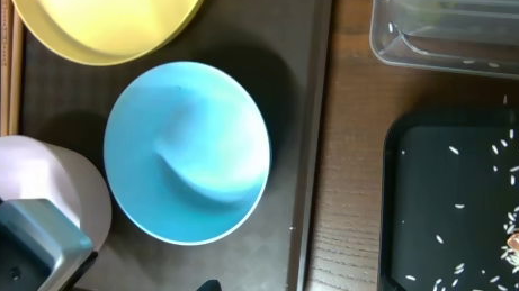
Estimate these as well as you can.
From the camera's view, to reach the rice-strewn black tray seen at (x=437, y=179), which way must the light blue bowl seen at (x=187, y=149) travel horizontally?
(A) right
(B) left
(A)

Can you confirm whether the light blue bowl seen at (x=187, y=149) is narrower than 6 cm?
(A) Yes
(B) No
(B)

